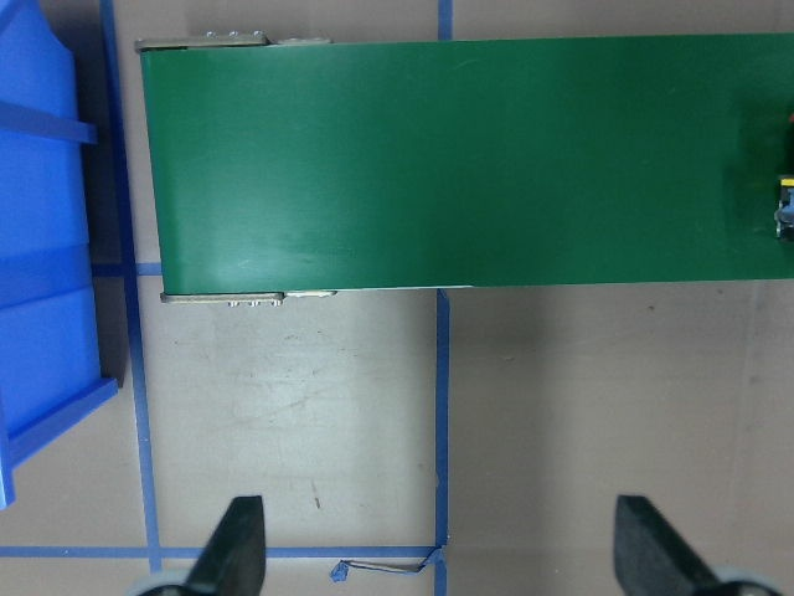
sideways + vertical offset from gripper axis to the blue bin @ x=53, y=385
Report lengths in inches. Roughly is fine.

10 inches left, then 1 inch down

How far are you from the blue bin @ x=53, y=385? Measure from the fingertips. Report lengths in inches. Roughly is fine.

approx. 13 inches

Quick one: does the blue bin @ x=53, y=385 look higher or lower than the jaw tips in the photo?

higher

